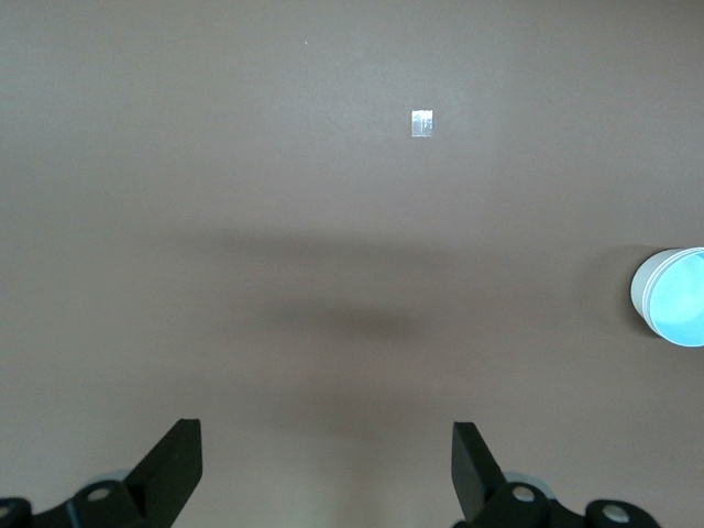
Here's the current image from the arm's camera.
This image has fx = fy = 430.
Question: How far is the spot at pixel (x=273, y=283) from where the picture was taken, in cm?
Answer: 55.5 centimetres

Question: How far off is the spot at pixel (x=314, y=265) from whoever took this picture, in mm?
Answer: 548 millimetres

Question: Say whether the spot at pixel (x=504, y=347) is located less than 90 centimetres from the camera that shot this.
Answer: yes

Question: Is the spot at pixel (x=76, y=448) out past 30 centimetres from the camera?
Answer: yes

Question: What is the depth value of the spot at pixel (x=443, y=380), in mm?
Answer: 584 millimetres

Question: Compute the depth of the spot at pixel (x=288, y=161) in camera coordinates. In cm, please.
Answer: 51.4 centimetres

